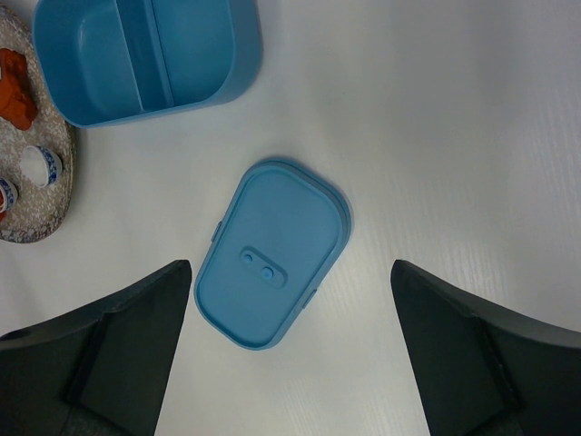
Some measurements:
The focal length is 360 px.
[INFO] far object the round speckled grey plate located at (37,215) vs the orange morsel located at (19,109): The round speckled grey plate.
